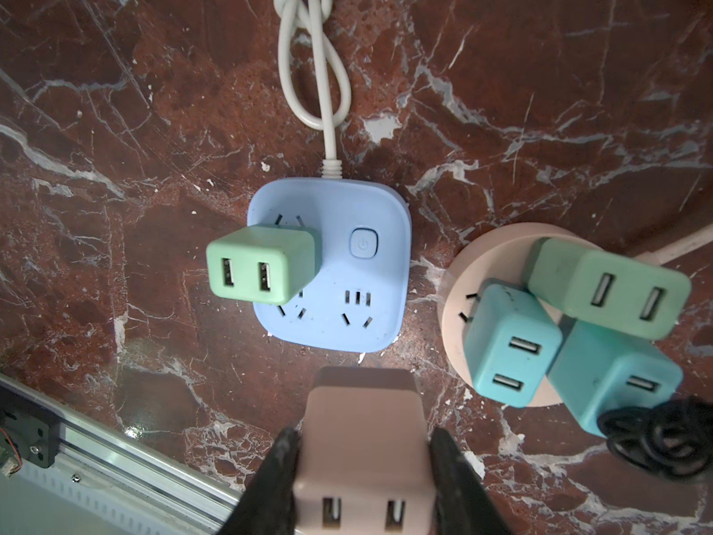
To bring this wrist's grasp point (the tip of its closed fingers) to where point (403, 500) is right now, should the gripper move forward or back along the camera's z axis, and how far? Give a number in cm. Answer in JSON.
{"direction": "back", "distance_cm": 1.7}

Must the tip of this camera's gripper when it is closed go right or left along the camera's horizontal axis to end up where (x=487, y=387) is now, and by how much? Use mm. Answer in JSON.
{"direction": "right", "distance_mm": 58}

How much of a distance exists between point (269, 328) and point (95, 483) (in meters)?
0.322

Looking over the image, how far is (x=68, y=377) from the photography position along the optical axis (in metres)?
0.294

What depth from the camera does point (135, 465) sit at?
1.029ft

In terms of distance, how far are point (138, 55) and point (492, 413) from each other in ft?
1.085

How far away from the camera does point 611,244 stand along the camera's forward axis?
17.4 centimetres

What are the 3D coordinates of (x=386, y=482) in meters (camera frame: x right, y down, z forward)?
(0.008, 0.053, 0.078)

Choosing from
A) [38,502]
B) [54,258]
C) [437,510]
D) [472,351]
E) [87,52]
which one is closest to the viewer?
[437,510]

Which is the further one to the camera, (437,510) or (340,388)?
(340,388)

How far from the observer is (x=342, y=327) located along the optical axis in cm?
18.8

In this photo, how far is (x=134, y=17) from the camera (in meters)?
0.187

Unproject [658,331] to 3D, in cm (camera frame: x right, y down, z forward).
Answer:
(11.4, 2.2, 11.2)

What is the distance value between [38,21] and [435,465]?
0.324 metres

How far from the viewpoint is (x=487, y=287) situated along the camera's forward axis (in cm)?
15.2

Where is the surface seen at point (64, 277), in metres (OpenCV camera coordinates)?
(-0.246, 0.008, 0.257)

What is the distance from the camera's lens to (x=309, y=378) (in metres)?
0.242

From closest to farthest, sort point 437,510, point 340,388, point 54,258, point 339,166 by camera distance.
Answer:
point 437,510 < point 340,388 < point 339,166 < point 54,258

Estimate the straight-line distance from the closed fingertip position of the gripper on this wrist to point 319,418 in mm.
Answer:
14

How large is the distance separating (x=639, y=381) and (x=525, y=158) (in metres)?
0.115

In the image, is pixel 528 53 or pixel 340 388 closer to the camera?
pixel 340 388

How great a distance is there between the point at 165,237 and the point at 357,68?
17.6 centimetres

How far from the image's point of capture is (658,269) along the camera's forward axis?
108 mm

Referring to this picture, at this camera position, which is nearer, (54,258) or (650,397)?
(650,397)

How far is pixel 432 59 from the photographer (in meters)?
0.165

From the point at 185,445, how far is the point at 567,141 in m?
0.383

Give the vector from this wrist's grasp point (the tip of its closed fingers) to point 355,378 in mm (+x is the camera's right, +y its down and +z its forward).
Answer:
(0, -13, 18)
